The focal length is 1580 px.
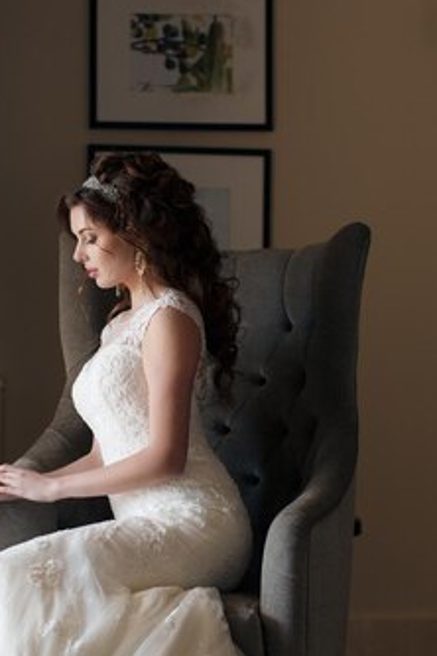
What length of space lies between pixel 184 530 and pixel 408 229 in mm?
1845

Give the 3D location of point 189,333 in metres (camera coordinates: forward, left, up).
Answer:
(3.13, 0.06, -0.01)

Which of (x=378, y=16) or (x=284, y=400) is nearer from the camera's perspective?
(x=284, y=400)

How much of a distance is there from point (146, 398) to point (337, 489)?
0.43 m

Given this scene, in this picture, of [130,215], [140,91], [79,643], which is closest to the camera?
[79,643]

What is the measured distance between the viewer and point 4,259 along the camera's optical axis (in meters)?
4.49

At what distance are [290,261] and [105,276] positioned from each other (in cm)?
55

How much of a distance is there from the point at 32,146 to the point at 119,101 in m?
0.28

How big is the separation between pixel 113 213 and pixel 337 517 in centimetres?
76

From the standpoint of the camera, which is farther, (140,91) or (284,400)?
(140,91)

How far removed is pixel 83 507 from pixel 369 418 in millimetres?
1408

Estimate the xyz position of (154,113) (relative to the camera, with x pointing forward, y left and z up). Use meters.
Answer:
(4.52, 0.18, 0.61)

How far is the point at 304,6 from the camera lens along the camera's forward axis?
4.61 metres

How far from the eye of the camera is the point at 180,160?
453cm

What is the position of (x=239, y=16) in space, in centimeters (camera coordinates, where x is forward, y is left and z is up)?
(457, -6, 89)

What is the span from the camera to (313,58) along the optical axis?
4.61 metres

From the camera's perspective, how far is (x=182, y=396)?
3.08m

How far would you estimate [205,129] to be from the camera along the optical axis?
4.54 m

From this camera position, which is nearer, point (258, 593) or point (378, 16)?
point (258, 593)

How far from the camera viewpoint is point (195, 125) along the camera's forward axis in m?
4.53

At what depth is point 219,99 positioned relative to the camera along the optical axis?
4548 mm

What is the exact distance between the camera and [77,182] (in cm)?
454

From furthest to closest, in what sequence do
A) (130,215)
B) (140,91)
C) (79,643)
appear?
(140,91) > (130,215) > (79,643)
